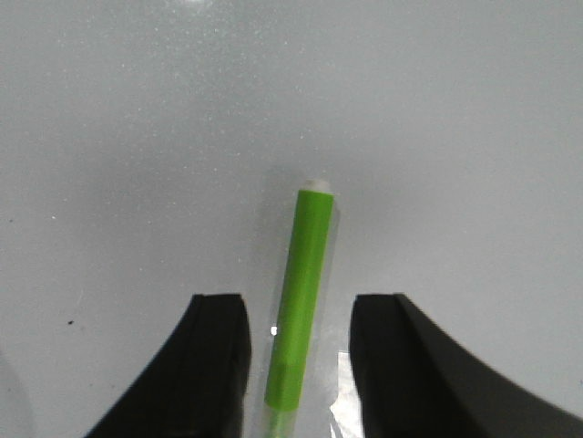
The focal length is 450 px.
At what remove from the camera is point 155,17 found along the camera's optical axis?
0.21m

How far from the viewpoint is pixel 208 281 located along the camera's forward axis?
8.05 inches

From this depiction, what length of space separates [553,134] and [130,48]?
7.73 inches

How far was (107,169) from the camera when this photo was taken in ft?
0.68

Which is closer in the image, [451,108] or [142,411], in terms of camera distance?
[142,411]

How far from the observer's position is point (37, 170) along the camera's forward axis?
20.8 centimetres

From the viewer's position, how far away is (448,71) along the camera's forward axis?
0.20 meters

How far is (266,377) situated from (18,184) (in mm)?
143

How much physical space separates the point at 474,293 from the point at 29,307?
0.659ft

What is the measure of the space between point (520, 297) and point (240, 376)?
15.4cm

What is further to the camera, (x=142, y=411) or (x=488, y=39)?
(x=488, y=39)

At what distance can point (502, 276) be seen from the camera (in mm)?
202

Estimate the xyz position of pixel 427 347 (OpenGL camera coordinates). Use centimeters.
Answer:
(2.7, -2.6, -8.6)

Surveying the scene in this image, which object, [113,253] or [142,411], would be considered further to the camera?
[113,253]

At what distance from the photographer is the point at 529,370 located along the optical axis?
0.655 ft

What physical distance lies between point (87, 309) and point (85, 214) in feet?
0.14

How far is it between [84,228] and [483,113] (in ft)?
0.62

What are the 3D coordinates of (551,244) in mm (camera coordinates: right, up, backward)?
(117, -16, -202)

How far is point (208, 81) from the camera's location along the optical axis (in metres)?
0.21

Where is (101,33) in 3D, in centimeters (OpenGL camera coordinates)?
(-8.7, 8.1, -21.0)

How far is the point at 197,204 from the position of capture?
0.21 meters
